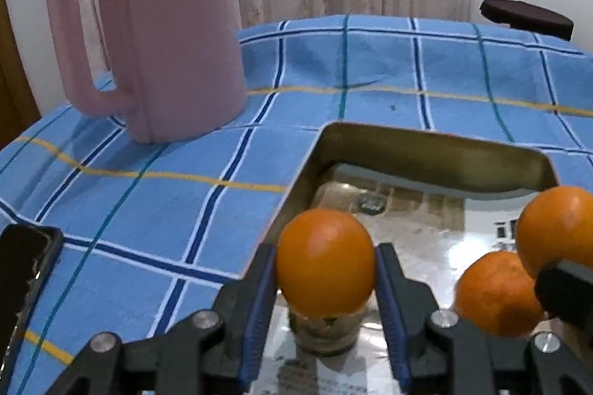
The pink jug at pixel (166, 4) — depth?

around 238 millimetres

What's the camera depth reading for the orange at pixel (323, 258)?

around 104 millimetres

Could a parallel gripper set to 20 millimetres close around the orange at pixel (323, 258)? Write 1 for yes and 0 for no.

0

how far is it the pink jug at pixel (166, 4) to the orange at pixel (323, 258)

around 244 millimetres

